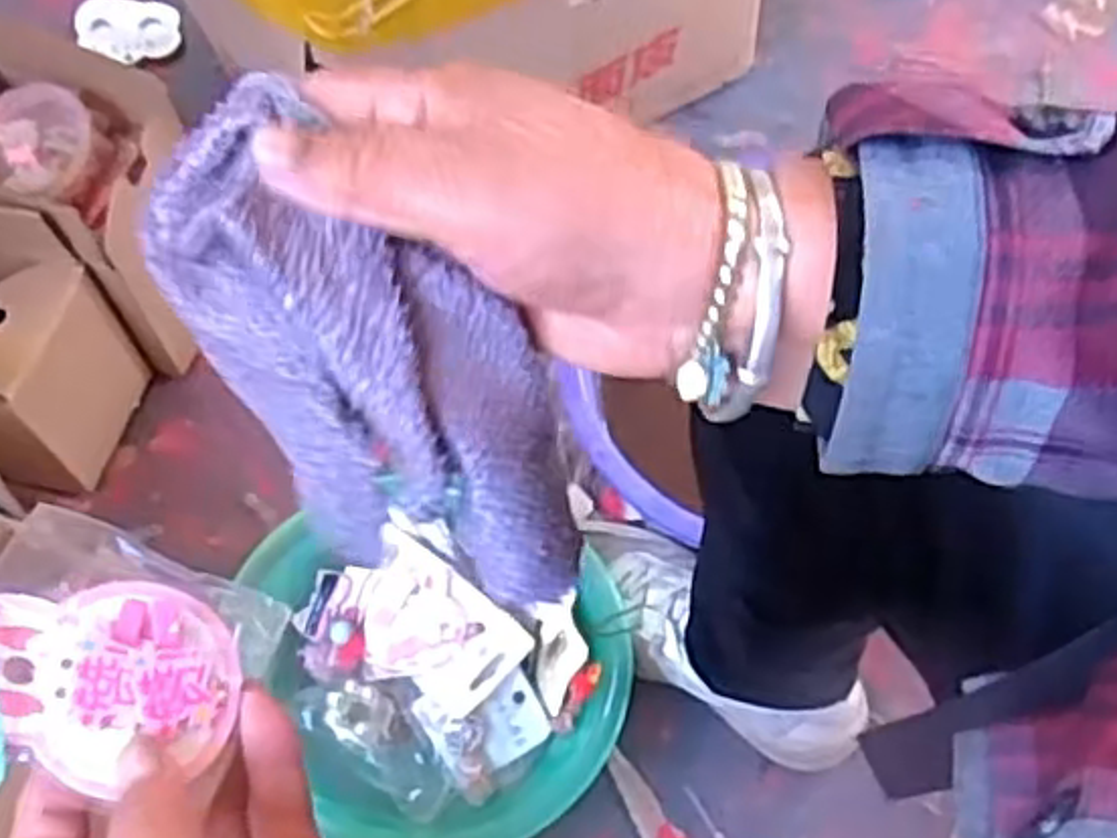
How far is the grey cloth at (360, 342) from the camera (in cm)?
32.5
